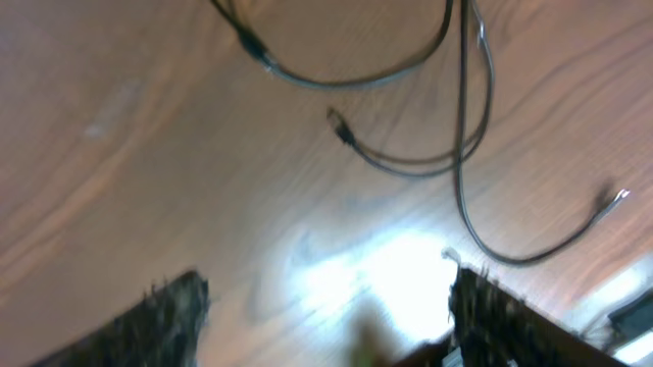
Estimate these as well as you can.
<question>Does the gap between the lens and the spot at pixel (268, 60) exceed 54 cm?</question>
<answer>no</answer>
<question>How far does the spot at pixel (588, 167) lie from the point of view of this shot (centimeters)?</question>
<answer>32.8</answer>
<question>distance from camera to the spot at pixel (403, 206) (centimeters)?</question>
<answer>34.0</answer>
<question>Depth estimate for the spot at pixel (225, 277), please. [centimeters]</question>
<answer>36.2</answer>
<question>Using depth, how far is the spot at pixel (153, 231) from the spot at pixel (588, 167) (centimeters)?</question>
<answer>45.1</answer>
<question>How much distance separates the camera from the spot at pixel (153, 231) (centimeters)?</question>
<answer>35.1</answer>
